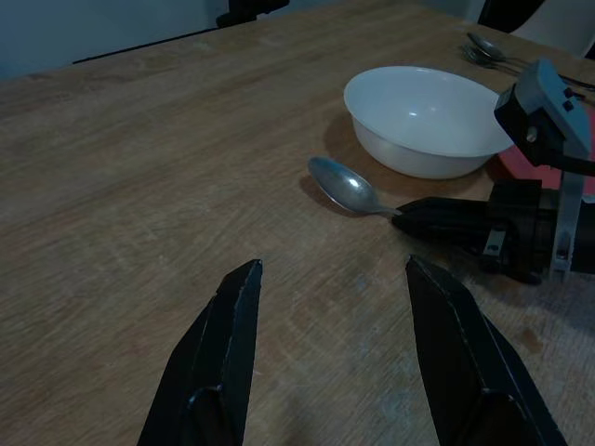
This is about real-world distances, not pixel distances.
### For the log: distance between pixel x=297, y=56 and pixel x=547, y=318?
About 412 mm

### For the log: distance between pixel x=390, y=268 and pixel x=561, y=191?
About 109 mm

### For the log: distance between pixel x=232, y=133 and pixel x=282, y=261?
About 161 mm

